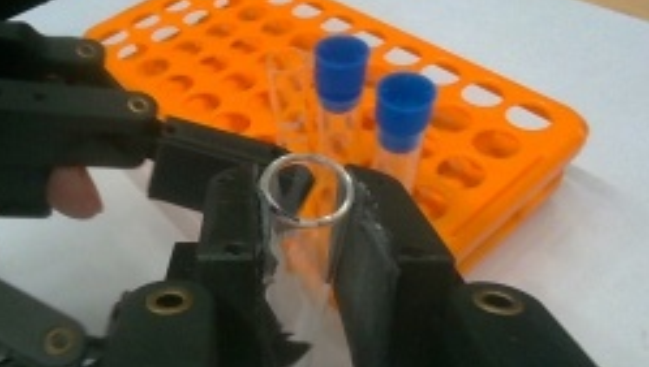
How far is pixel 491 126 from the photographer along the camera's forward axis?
24.5 cm

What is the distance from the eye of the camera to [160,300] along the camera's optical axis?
0.219 ft

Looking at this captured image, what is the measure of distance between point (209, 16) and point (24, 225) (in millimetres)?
155

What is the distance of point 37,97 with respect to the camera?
0.400ft

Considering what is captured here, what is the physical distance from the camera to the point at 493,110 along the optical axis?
0.825 feet

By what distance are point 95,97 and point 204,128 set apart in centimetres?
2.9

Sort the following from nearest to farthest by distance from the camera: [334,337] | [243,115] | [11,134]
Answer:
[11,134], [334,337], [243,115]

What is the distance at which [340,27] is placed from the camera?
30.8cm

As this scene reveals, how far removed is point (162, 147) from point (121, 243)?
0.478 ft

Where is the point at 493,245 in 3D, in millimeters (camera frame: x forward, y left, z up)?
(257, -72, -27)

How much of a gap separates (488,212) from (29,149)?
15.8cm

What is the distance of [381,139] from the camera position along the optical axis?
166 millimetres

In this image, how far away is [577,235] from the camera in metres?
0.266

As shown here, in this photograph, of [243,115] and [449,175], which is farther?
[243,115]

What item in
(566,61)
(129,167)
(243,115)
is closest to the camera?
(129,167)

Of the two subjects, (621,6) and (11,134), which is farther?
(621,6)

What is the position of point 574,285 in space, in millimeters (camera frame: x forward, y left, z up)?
(249, -101, -42)

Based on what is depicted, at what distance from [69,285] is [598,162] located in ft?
0.857

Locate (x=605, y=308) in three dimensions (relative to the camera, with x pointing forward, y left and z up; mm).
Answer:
(241, -110, -50)

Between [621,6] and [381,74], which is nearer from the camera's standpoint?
[381,74]

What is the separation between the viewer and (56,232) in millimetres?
274

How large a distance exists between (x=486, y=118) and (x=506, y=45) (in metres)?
0.138

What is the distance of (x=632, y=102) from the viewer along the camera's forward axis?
0.324 meters
